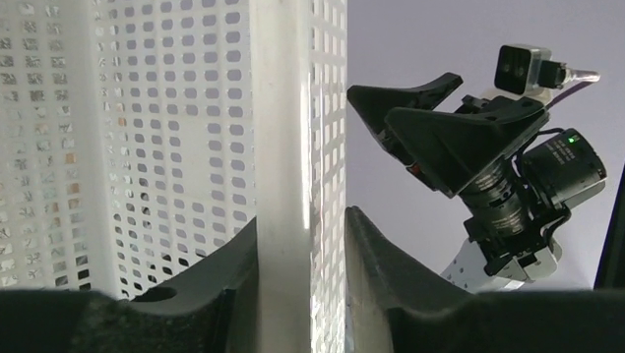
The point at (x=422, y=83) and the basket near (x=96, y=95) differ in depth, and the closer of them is the basket near (x=96, y=95).
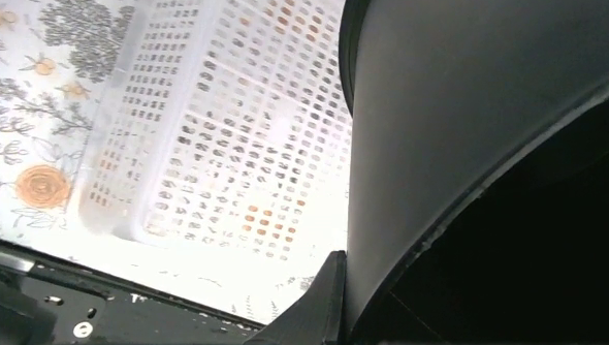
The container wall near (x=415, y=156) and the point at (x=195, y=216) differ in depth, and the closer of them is the container wall near (x=415, y=156).
